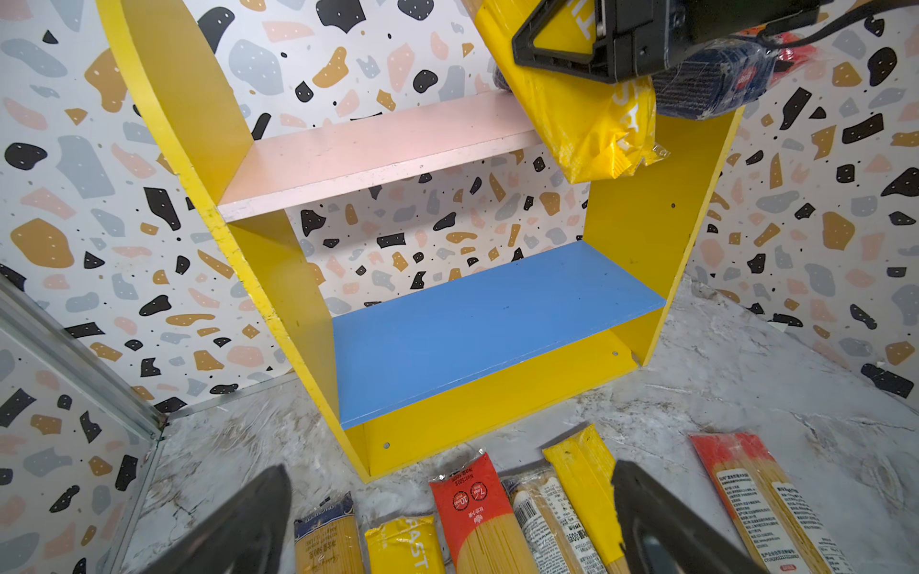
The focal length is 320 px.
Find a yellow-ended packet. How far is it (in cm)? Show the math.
Pixel: (403, 545)
Endpoints: (368, 547), (439, 544)
Span in the image = sqrt((439 - 368)**2 + (547 - 544)**2) = 71 px
Real span ~ 8.6 cm
Depth = focal length * real span / span in the image = 320 * 8.6 / 71 = 38.8 cm
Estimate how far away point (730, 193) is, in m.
0.674
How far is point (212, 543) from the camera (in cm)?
6.5
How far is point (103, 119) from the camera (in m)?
0.389
